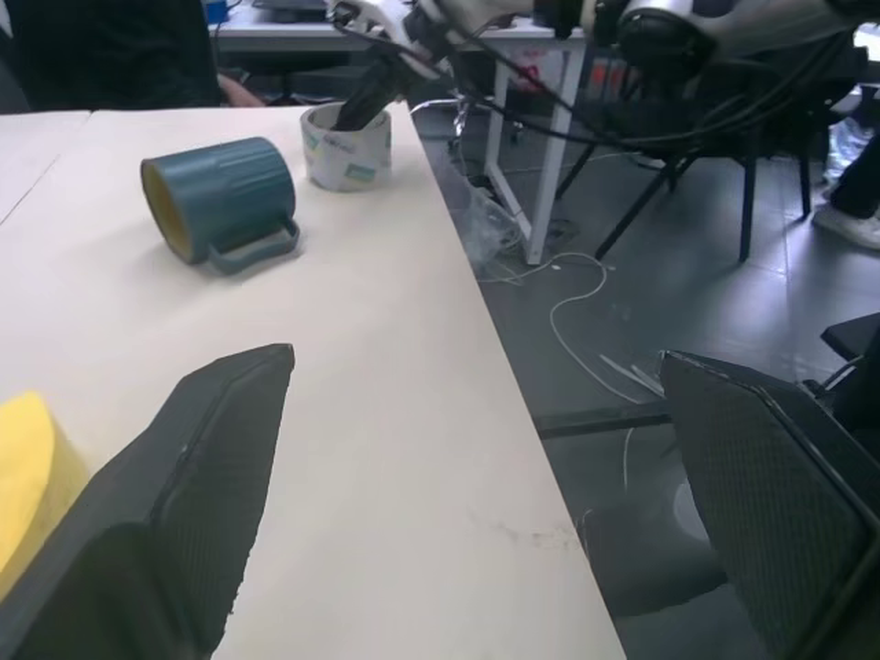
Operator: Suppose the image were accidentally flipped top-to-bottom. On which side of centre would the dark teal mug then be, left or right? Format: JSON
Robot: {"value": "left"}
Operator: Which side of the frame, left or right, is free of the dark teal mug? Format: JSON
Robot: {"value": "right"}
